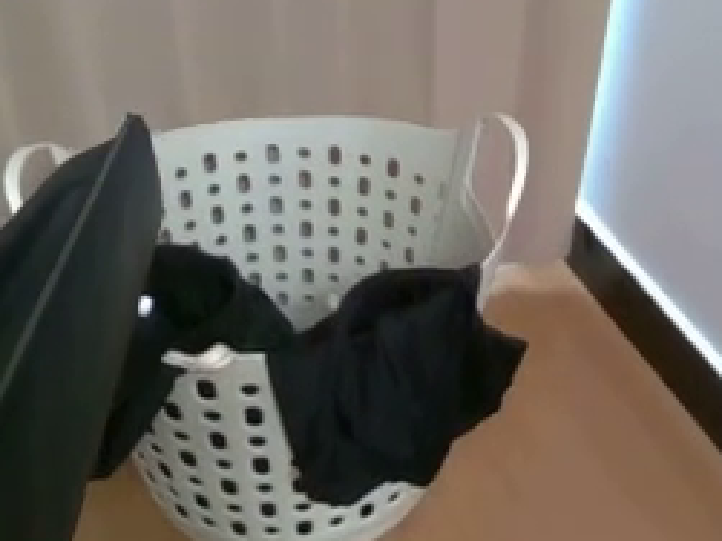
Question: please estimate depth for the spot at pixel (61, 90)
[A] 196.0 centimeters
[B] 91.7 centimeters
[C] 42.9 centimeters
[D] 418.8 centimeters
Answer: B

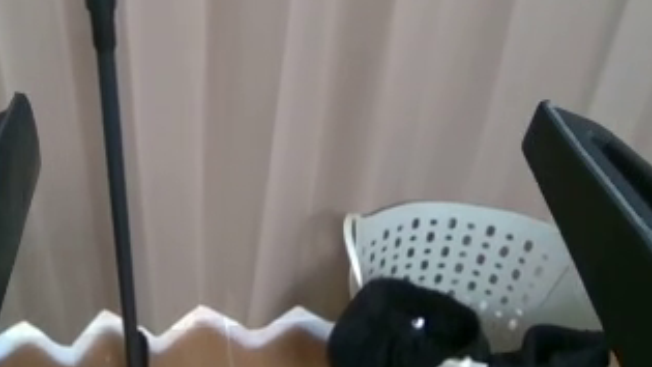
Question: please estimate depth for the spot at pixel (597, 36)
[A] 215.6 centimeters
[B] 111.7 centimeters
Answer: B

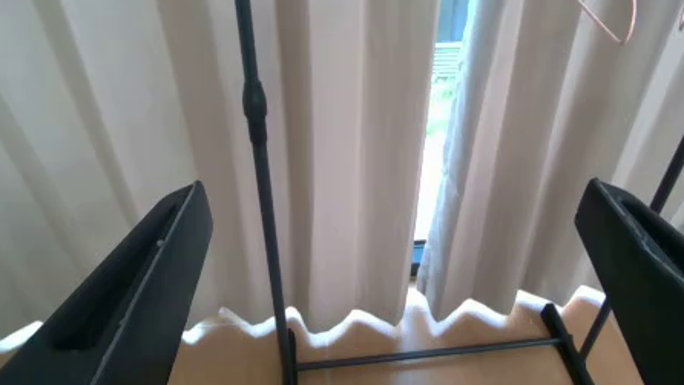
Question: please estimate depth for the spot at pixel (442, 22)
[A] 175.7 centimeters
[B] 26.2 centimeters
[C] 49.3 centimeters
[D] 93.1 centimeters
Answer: D

